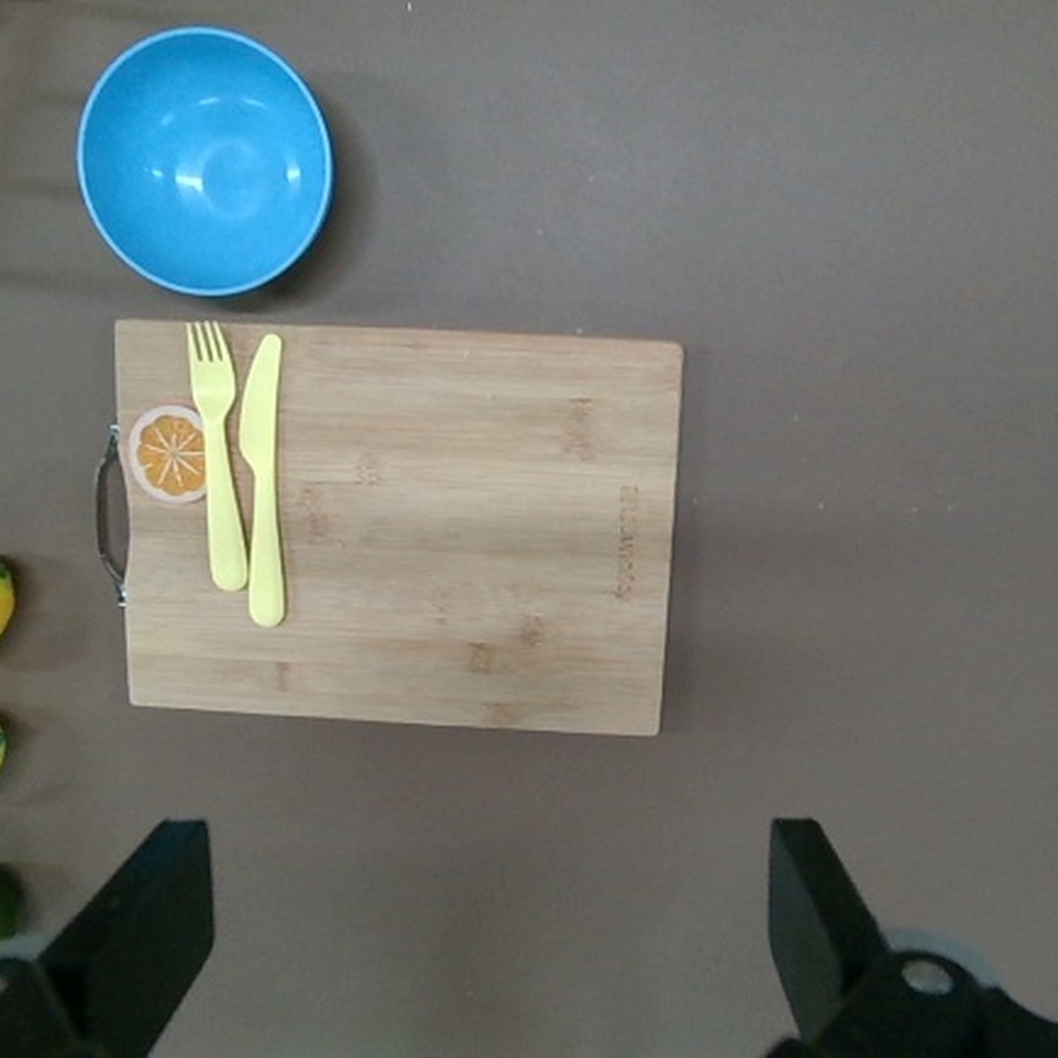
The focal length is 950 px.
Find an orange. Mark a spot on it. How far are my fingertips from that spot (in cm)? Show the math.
Where the fingertips would meet: at (493, 840), depth: about 16.4 cm
Orange: at (167, 436), depth: about 54.3 cm
Forward = object depth - fingertip depth = 54.3 - 16.4 = 37.9 cm
Right of the fingertips: about -21.1 cm
Down from the fingertips: about -8.9 cm
Total distance = sqrt(forward^2 + right^2 + down^2) = sqrt(37.9^2 + (-21.1)^2 + (-8.9)^2) = 44.3 cm
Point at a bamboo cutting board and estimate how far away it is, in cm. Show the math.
Pixel: (477, 482)
Edge pixels: (128, 511), (670, 539)
Apparent size = sqrt((670 - 128)^2 + (539 - 511)^2) = 543 px
Actual size: about 31.8 cm
Depth = focal length * actual size / apparent size = 950 * 31.8 / 543 = 55.6 cm
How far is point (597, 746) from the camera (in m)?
0.580
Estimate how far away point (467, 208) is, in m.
0.533
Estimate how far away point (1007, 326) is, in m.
0.535
